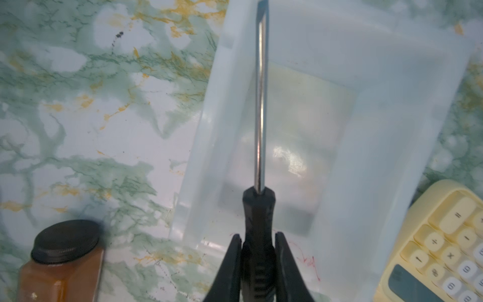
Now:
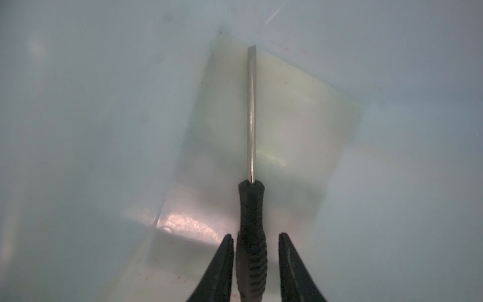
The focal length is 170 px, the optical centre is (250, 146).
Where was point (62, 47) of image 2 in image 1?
[180, 79]
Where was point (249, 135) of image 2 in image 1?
[278, 117]
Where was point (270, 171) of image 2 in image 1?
[293, 140]
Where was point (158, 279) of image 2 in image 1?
[223, 216]
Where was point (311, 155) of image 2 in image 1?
[321, 128]
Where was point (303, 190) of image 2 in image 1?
[319, 153]
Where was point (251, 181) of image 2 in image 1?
moved
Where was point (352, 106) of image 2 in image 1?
[347, 92]
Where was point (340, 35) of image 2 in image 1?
[333, 48]
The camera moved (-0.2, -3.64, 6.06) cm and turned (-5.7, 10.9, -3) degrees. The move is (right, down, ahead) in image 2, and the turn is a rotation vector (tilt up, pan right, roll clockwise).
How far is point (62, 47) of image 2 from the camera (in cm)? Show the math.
In image 1: (180, 79)
Lens distortion: small, but non-square pixels can throw off triangulation
Depth ≈ 8.5 cm
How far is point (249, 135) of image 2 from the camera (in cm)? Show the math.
In image 1: (278, 117)
Lens distortion: small
Without the rotation = (278, 117) rotated by (5.7, -10.9, 3) degrees = (248, 100)
Disparity in y = 100 − 135 = -35 px
Pixels from centre = 100 − 146 = -46 px
Depth = (focal length × move down − pixels from centre × move ahead) ÷ disparity = (170 × (-3.64) − (-46) × 6.06) ÷ (-35) = (-618.8 − (-278.76)) ÷ (-35) = -340.04 ÷ (-35) = 9.7 cm
